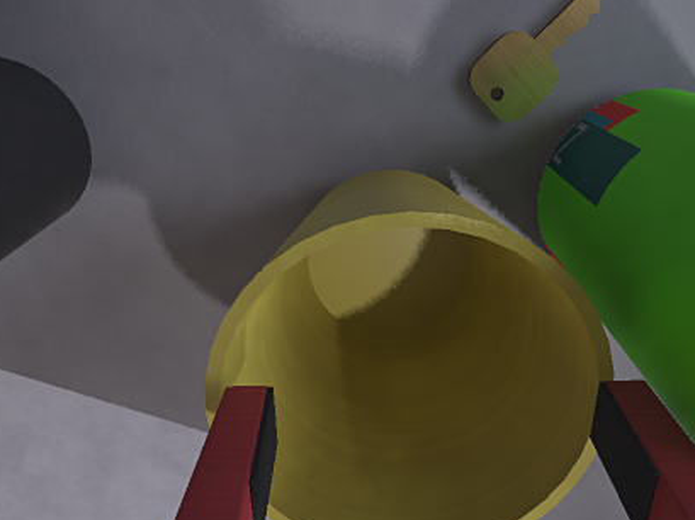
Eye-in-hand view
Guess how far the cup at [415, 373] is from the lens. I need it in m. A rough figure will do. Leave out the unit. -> 0.21
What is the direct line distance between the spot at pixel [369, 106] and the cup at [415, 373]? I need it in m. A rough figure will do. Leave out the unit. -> 0.08
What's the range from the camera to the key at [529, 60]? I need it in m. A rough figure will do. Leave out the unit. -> 0.19
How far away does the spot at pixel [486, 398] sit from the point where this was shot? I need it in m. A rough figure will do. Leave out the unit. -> 0.18
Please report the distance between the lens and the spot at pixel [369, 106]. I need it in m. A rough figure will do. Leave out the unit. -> 0.20
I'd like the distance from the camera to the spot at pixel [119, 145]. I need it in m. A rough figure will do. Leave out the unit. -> 0.21
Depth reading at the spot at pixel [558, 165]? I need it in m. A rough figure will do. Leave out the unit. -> 0.19
